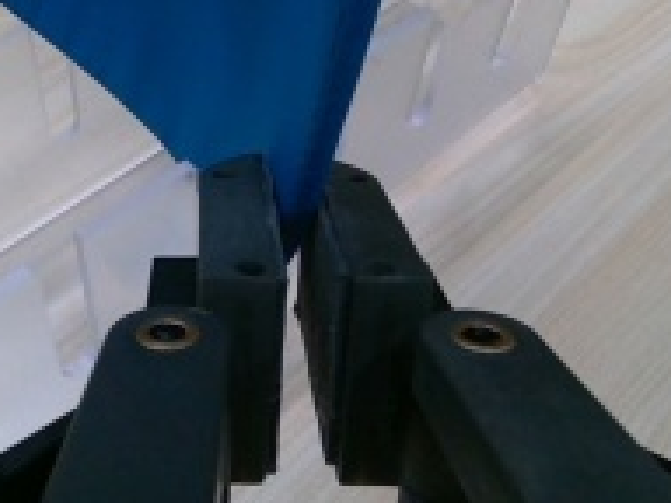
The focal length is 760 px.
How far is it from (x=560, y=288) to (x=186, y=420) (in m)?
0.179

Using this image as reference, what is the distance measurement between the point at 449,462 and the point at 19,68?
0.157 m

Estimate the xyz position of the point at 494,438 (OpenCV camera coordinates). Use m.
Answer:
(0.013, 0.015, 0.065)

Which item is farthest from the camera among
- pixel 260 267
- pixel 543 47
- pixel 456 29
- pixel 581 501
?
pixel 543 47

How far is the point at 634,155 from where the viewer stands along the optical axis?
0.851 ft

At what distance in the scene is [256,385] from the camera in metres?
0.083

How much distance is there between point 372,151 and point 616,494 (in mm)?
161

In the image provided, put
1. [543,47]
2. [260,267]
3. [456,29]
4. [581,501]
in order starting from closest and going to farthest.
[581,501], [260,267], [456,29], [543,47]

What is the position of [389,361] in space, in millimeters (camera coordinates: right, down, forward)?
(6, 12, 86)

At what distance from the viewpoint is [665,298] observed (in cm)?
22.6

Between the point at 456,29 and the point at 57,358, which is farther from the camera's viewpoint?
the point at 456,29

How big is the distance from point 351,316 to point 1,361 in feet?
0.294

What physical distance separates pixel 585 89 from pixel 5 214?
20.0 centimetres

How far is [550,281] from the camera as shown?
0.744 ft

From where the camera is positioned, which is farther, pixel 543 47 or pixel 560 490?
pixel 543 47

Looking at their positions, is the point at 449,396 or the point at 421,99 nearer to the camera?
the point at 449,396

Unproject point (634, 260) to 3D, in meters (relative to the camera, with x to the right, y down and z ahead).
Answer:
(0.085, 0.002, 0.234)

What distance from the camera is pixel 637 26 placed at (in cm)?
30.1

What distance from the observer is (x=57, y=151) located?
217 mm

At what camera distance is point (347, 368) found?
86 mm

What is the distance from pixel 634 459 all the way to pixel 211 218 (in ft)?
0.178

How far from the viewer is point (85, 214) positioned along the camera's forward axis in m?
0.225

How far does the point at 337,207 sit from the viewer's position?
0.102 m
